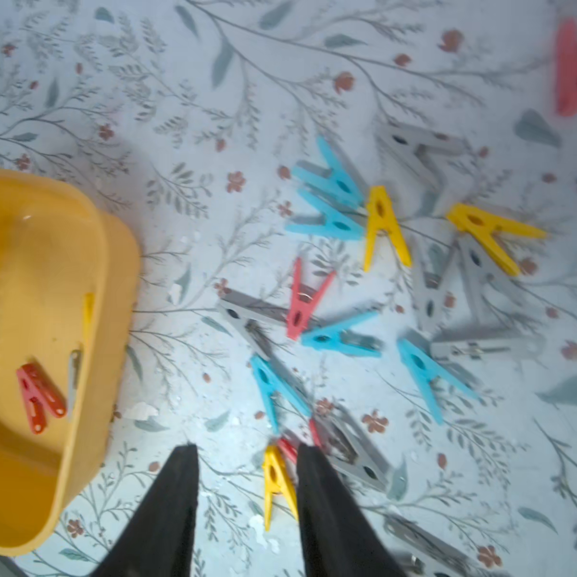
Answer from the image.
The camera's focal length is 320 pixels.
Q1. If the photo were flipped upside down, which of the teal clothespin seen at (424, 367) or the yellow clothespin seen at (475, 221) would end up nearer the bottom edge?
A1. The yellow clothespin

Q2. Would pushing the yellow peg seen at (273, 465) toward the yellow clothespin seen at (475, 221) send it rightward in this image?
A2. Yes

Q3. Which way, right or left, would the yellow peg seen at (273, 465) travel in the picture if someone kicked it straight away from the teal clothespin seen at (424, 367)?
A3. Left

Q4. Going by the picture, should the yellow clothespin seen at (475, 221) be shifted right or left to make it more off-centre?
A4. Right

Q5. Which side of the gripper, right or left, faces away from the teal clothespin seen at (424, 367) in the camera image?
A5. Left

